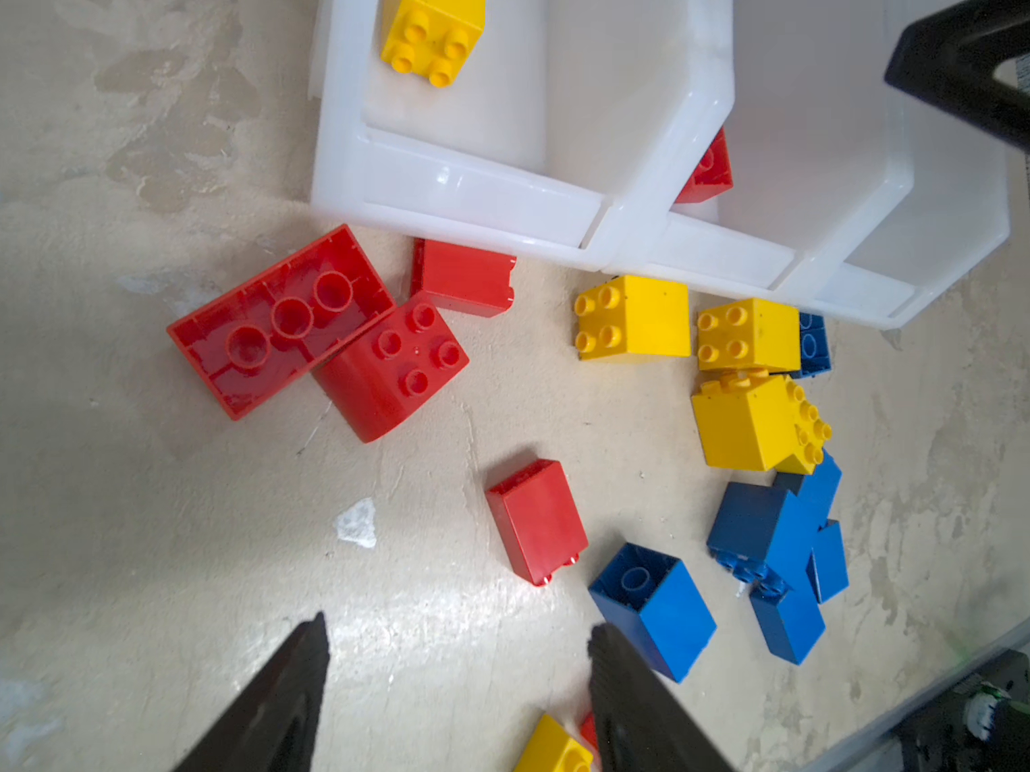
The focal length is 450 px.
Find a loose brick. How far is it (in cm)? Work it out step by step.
Position in the image: (536, 519)
Opposite edges: (501, 537), (576, 509)
Size in pixels = sqrt((576 - 501)**2 + (537 - 509)**2) = 80 px
Physical size ~ 3.4 cm
Depth = focal length * physical size / size in pixels = 450 * 3.4 / 80 = 19.1 cm
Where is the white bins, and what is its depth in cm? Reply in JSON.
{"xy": [465, 189], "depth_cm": 15.2}
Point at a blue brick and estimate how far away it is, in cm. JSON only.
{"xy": [651, 607], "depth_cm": 19.0}
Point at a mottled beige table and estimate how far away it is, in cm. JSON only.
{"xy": [45, 492], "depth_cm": 13.4}
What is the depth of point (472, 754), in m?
0.184
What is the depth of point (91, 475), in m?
0.139
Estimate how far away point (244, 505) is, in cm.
15.6
